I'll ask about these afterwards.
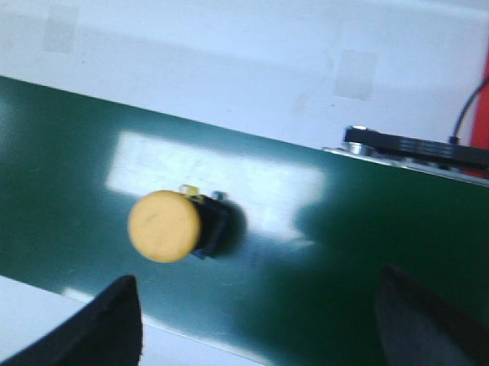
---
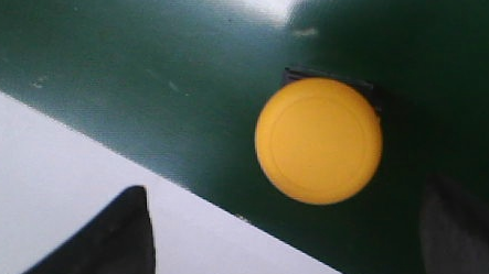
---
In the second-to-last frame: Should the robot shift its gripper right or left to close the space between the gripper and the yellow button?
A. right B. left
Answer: B
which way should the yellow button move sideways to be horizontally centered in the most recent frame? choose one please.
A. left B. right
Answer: A
